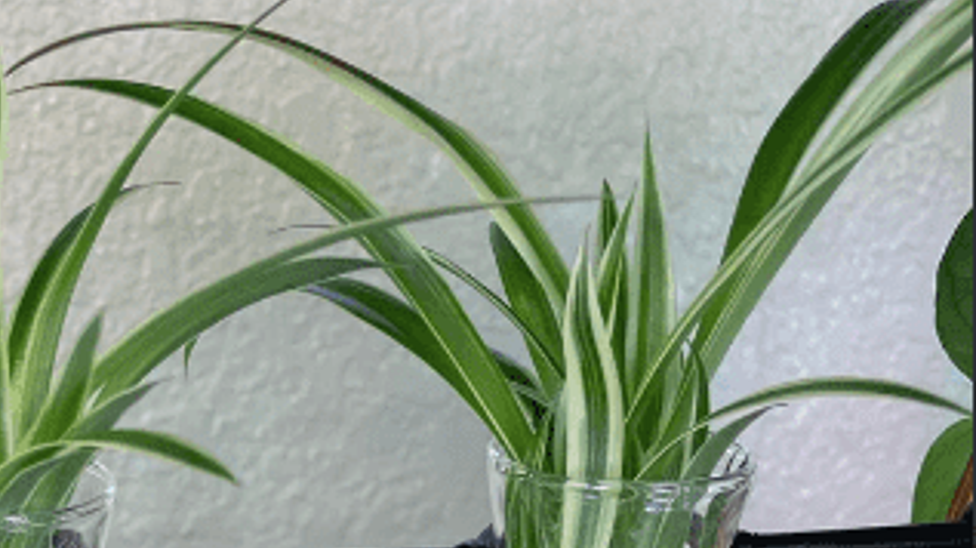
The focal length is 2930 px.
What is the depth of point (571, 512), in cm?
43.7
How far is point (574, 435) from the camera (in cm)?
43.2
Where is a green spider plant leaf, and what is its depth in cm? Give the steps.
Position in the image: (392, 106)
Edge pixels: (84, 32), (564, 266)
Size in pixels = sqrt((564 - 84)**2 + (266 - 32)**2) = 534 px
Physical size ~ 7.9 cm
Distance = focal length * physical size / size in pixels = 2930 * 7.9 / 534 = 43.3 cm
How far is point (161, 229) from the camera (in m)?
0.610
